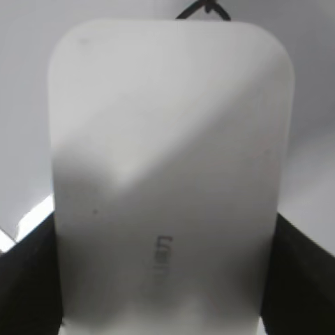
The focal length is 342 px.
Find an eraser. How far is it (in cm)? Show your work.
Position in the image: (169, 168)
Endpoints: (53, 177), (280, 177)
Apparent size = 280 - 53 = 227 px
True size ≈ 5.8 cm
Depth = focal length * true size / apparent size = 342 * 5.8 / 227 = 8.7 cm
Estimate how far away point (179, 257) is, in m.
0.092
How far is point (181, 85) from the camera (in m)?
0.081
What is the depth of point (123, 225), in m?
0.090
